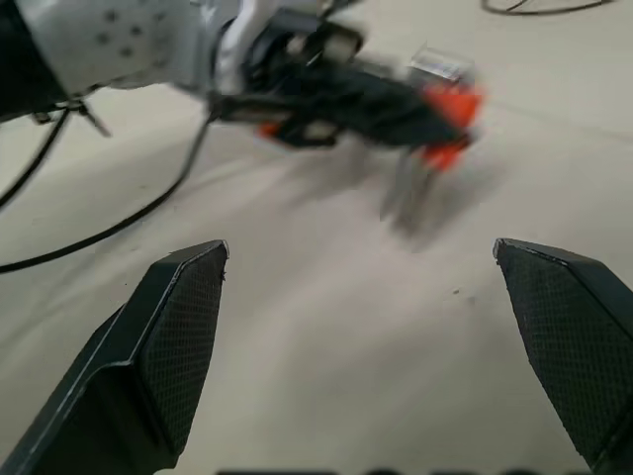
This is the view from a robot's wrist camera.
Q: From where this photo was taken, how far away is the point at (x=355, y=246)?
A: It's 214 mm away.
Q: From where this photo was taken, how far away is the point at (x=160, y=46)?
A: It's 209 mm away.
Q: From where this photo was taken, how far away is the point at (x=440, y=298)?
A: It's 172 mm away.
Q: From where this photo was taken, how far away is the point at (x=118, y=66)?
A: It's 208 mm away.
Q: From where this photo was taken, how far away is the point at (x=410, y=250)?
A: It's 202 mm away.
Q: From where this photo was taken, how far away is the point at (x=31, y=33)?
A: It's 184 mm away.
